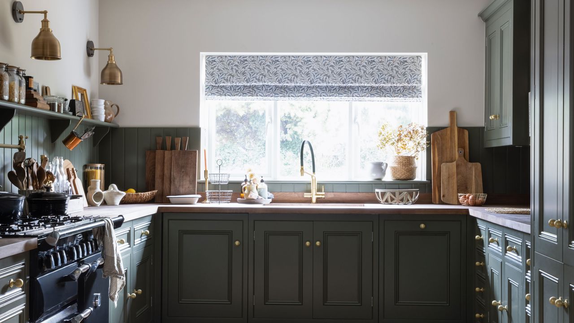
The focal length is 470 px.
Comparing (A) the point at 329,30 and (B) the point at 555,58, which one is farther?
(A) the point at 329,30

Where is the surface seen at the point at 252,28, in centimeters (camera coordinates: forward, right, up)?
(402, -30, 113)

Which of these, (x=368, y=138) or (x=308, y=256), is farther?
(x=368, y=138)

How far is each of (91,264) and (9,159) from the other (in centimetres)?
106

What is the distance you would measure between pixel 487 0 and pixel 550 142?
237 cm

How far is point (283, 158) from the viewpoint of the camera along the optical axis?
163 inches

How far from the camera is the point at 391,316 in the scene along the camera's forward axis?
3.33m

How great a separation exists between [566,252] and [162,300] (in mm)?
2601

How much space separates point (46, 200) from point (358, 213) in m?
1.95

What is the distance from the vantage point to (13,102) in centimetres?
256

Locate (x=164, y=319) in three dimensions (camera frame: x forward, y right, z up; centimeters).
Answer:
(339, -88, -114)

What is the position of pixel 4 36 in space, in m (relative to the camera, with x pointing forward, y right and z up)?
(2.76, -1.65, 0.73)

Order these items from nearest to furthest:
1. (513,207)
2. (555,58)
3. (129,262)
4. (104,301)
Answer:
(555,58)
(104,301)
(129,262)
(513,207)

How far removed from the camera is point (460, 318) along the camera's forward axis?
10.9 ft

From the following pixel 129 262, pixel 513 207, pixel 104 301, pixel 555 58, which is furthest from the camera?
pixel 513 207

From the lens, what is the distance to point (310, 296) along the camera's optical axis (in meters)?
3.35

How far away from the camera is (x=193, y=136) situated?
4000mm

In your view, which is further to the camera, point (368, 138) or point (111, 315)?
point (368, 138)

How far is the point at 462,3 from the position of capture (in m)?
3.95

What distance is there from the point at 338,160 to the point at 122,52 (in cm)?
208

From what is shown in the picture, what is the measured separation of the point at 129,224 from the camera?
2.95 metres

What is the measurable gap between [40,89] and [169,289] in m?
1.62

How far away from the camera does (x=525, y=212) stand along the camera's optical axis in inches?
114
